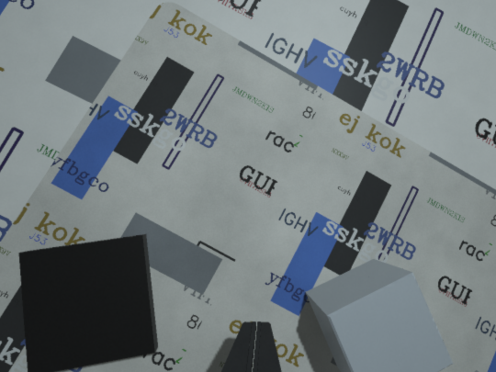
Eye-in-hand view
fingertip centering move for the block @ (379, 329):
66 millimeters to the right; 9 millimeters down
fingertip centering move for point (345, 195):
59 millimeters to the right; 46 millimeters up
the tile @ (87, 304) horizontal offset from tool tip:
106 millimeters to the left
